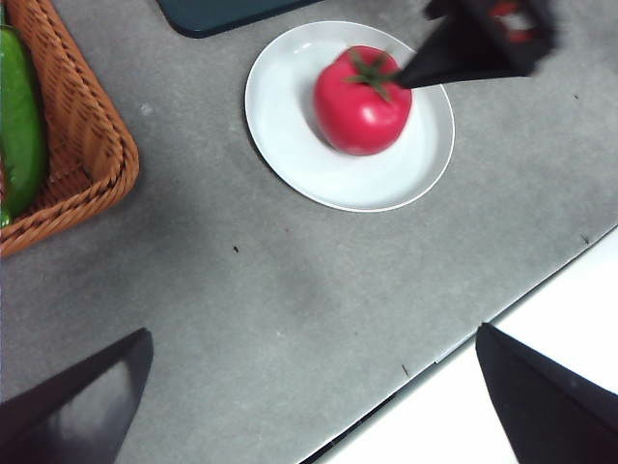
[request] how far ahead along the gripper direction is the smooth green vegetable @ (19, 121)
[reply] The smooth green vegetable @ (19, 121): 19.9 cm.
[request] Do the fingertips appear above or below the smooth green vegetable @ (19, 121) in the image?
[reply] The fingertips appear below the smooth green vegetable @ (19, 121) in the image.
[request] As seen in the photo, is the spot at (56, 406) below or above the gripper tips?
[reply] In the photo, the spot at (56, 406) is below the gripper tips.
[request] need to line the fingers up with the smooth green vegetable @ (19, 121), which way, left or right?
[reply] From what I can see, left.
